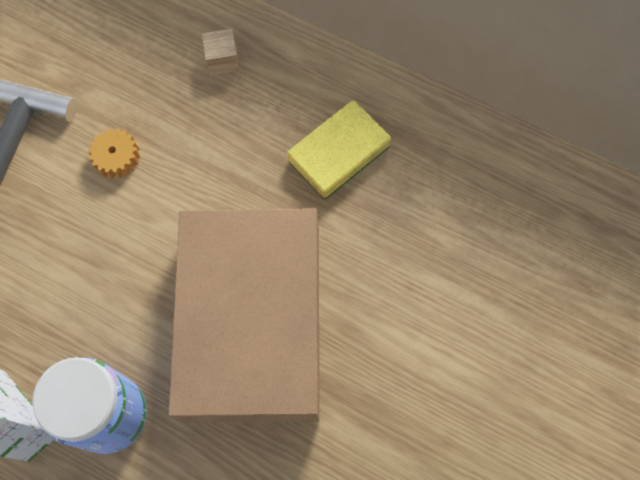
Q1. From this vantage point, how far off is the box near column 246, row 317? Report lengths in centimetres.
A1. 80.9cm.

Q2. From the camera, how far is the gear near column 114, row 153? Report lengths in centimetres.
A2. 91.4cm.

Q3. Estimate the camera's range to the block near column 220, row 52. Report lengths in centimetres.
A3. 93.3cm.

Q4. What is the distance between the camera and the sponge near column 338, row 149? Report lengths in centimetres.
A4. 90.1cm.

